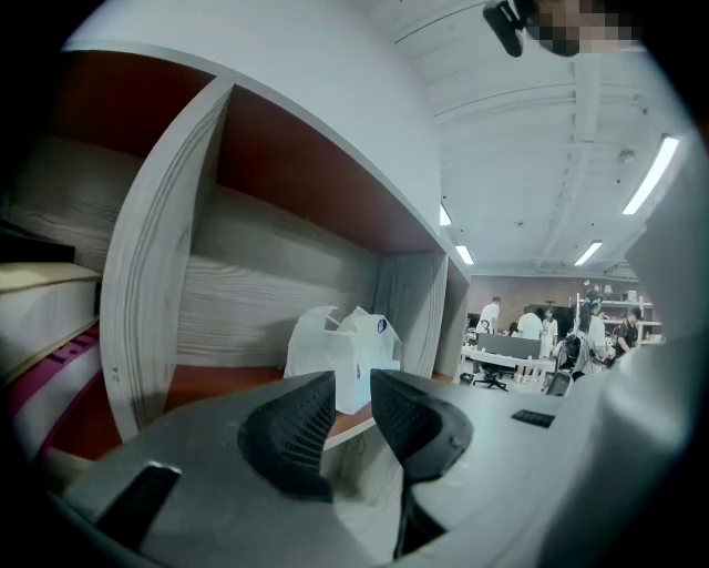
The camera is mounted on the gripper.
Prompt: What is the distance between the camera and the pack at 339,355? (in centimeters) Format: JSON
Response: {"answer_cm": 14.2}

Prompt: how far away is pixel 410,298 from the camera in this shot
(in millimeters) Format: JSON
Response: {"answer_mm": 279}

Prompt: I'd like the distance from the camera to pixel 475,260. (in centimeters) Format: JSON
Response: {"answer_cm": 396.8}

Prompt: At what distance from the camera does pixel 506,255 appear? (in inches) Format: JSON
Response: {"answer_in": 128.5}

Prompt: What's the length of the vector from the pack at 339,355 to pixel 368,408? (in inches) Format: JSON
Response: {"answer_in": 2.7}

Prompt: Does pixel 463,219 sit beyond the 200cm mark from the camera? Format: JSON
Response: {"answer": true}

